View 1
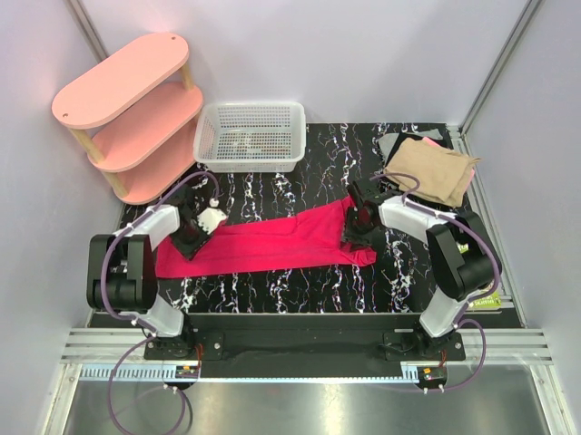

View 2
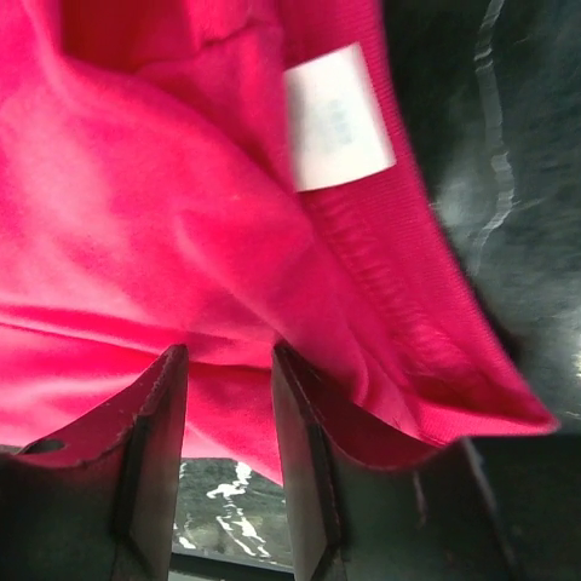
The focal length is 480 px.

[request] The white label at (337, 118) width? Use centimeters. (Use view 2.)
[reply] 2.0cm.
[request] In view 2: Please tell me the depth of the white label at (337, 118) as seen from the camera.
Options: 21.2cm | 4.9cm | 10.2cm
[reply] 10.2cm
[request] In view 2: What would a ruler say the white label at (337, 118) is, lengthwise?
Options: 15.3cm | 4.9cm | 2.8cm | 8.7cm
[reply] 2.8cm
